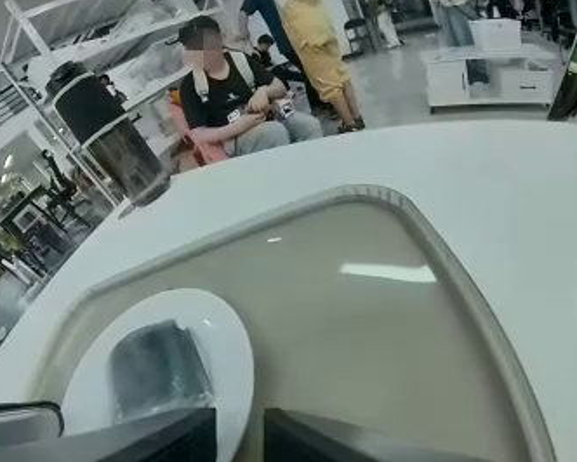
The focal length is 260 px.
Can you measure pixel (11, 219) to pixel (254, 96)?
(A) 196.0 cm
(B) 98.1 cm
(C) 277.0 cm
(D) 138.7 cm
C
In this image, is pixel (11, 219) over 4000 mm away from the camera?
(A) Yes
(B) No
B
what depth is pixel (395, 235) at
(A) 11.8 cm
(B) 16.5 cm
B
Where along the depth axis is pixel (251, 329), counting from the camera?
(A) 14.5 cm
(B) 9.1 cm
A
